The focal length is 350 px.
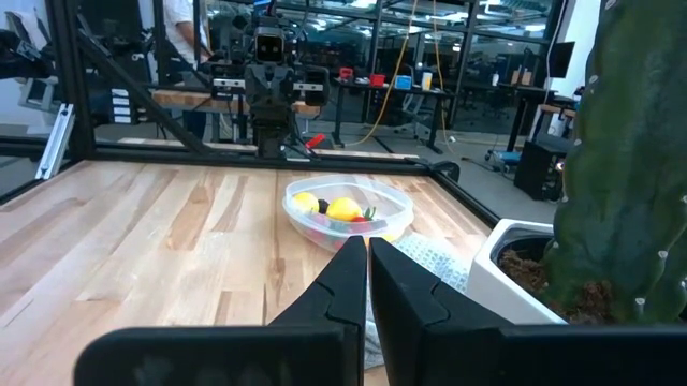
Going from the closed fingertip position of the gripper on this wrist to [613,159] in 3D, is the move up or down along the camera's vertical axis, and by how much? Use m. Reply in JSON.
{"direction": "up", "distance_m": 0.034}

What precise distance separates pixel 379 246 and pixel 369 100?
15.726 feet

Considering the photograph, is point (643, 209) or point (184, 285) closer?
point (643, 209)

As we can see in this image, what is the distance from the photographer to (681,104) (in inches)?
5.79

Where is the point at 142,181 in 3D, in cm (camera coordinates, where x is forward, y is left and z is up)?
(60.5, 34.6, 1.8)

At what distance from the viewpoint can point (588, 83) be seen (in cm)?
15.7

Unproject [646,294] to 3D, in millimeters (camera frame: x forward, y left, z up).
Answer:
(164, -145, -49)

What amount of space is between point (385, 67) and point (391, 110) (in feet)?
1.939

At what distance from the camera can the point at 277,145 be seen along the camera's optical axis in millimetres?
736

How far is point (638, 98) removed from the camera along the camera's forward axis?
151 mm

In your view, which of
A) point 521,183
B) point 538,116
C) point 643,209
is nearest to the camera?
point 643,209

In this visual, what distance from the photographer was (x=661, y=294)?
16.6 centimetres

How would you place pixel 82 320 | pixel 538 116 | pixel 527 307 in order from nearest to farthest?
pixel 527 307 → pixel 82 320 → pixel 538 116

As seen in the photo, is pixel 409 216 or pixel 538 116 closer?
pixel 409 216

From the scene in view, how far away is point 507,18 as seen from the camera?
4541mm

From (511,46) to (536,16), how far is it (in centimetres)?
46.8

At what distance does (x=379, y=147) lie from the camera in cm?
431.4

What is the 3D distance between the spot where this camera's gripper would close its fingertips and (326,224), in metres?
0.327

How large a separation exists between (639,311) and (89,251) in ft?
1.613

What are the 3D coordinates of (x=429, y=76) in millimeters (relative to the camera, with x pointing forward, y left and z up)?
(4397, -1115, 1453)

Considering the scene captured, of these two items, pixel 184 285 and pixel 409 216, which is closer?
pixel 184 285

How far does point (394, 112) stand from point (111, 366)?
16.515 feet

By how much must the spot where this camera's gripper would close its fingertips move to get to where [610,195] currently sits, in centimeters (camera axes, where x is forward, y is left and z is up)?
(5.9, -12.0, 1.7)

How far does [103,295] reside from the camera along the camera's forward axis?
0.335m

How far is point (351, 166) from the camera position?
777 millimetres

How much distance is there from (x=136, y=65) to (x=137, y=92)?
1.393 m

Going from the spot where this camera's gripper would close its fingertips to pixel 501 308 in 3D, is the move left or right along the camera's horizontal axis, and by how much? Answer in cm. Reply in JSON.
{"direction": "right", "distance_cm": 7.9}
